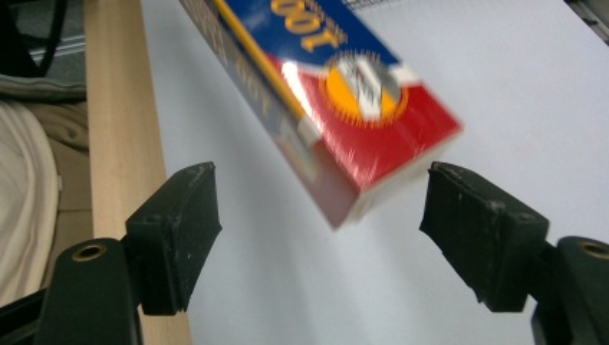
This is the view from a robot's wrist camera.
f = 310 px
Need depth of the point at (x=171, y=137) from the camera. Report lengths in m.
0.305 metres
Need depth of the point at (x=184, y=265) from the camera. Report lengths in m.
0.074 metres
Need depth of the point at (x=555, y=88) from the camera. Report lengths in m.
0.331 metres
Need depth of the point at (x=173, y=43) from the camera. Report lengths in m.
0.361 metres
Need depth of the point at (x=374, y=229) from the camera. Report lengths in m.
0.265 metres
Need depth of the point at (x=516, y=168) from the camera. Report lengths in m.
0.289 metres
